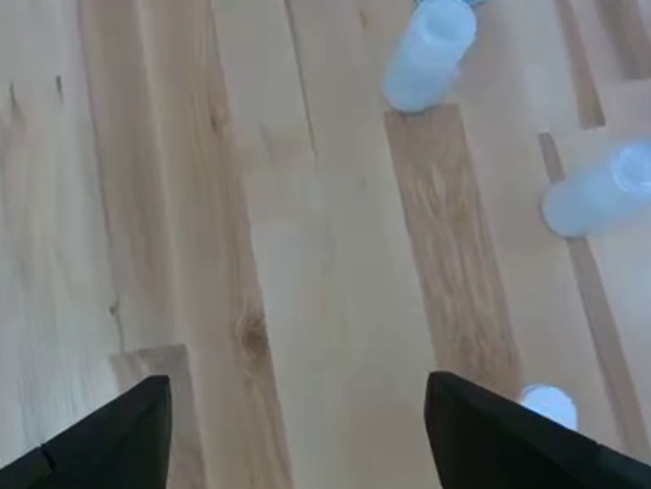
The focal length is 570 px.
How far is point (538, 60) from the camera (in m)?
0.34
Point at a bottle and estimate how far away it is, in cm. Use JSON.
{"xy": [613, 190], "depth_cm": 27.1}
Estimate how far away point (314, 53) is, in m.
0.34
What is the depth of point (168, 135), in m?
0.32
